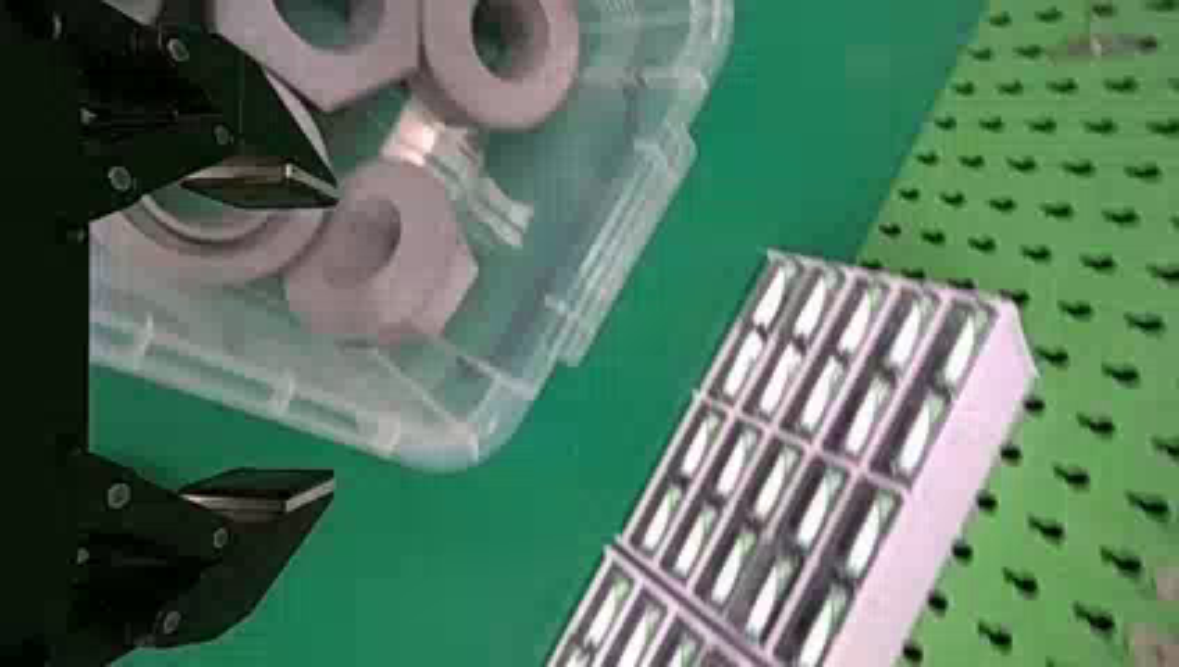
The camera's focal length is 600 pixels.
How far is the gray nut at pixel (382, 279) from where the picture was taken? Looks like 29.1 centimeters.
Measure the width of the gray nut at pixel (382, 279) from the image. The gray nut at pixel (382, 279): about 7.4 centimeters.
